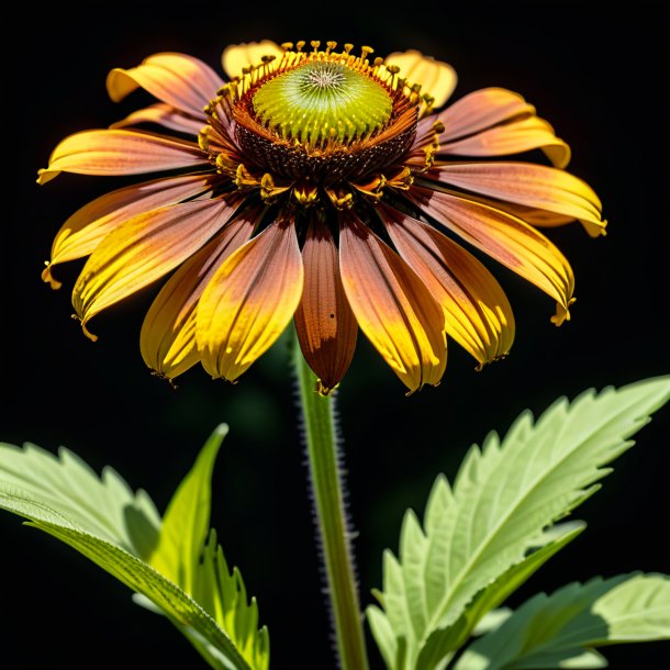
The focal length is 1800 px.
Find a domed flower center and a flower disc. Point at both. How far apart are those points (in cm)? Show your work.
Domed flower center: at (313, 123), depth ≈ 24.8 cm
Flower disc: at (323, 104), depth ≈ 24.8 cm
Difference in the image plane ≈ 0.3 cm
Depth difference = 24.8 − 24.8 = 0.0 cm
Straight-line distance = √(difference in the image plane² + depth difference²) = √(0.3² + 0.0²) = 0.3 cm
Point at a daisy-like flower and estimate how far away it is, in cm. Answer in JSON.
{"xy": [320, 209], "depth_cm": 25.2}
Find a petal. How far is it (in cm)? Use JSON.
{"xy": [392, 305], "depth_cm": 23.9}
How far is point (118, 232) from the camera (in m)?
0.24
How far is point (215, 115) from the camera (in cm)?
26.4
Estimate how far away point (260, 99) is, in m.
0.25
